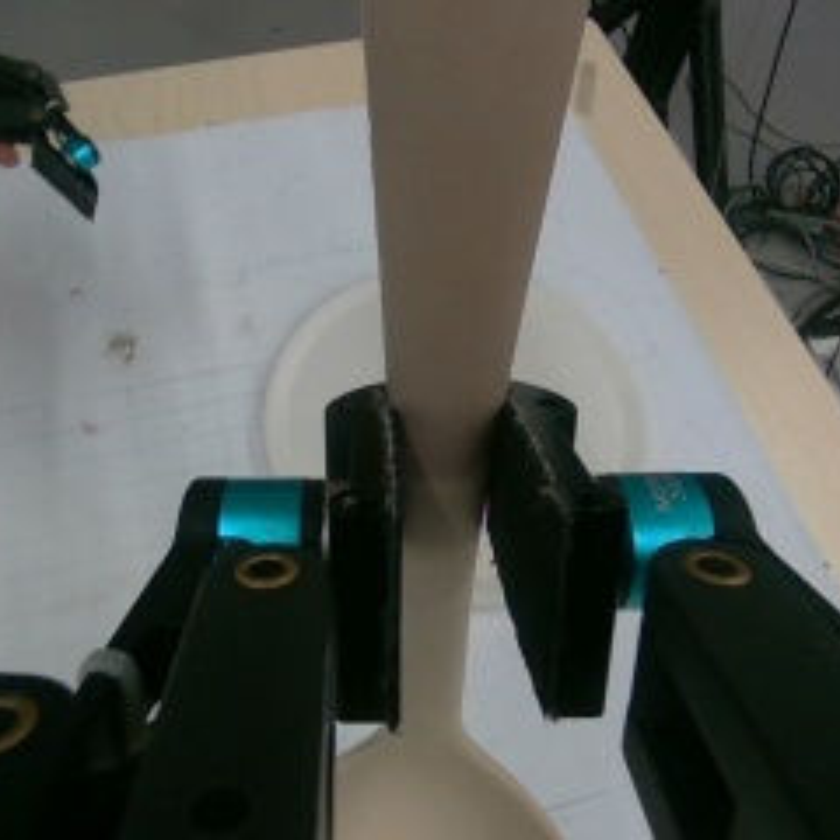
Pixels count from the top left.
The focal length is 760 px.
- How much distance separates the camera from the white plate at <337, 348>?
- Around 17.2 inches.
